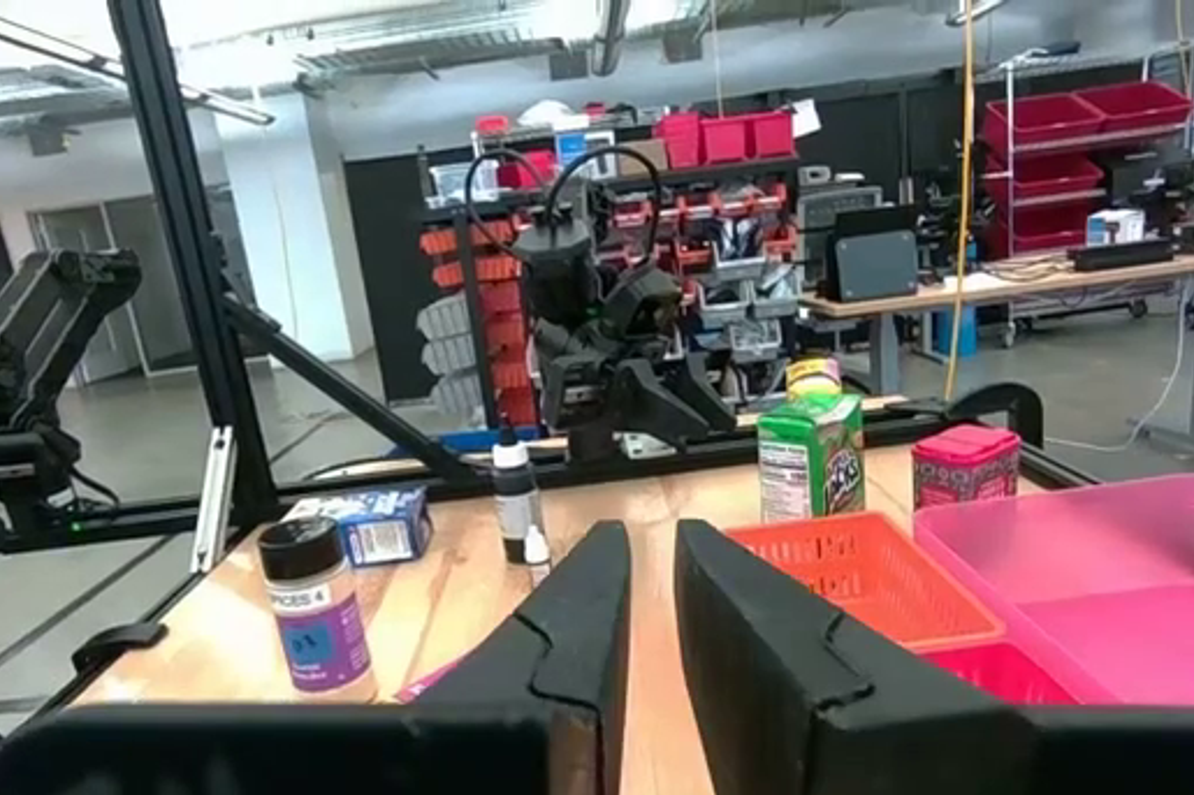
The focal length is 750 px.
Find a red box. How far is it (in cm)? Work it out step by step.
Location: (967, 460)
Opposite edges: (914, 471), (1019, 455)
Size in the image = √((1019 − 914)² + (471 − 455)²) = 106 px
Real size ≈ 7.0 cm
Depth = focal length × real size / size in the image = 750 × 7.0 / 106 = 49.5 cm
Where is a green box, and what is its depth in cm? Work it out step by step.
Location: (812, 478)
Opposite edges: (809, 398), (812, 516)
Size in the image = √((812 − 809)² + (516 − 398)²) = 118 px
Real size ≈ 7.9 cm
Depth = focal length × real size / size in the image = 750 × 7.9 / 118 = 50.2 cm
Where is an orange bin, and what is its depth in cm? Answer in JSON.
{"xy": [849, 555], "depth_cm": 47.3}
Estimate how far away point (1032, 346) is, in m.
4.421
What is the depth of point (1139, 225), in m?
2.316
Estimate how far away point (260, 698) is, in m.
0.464
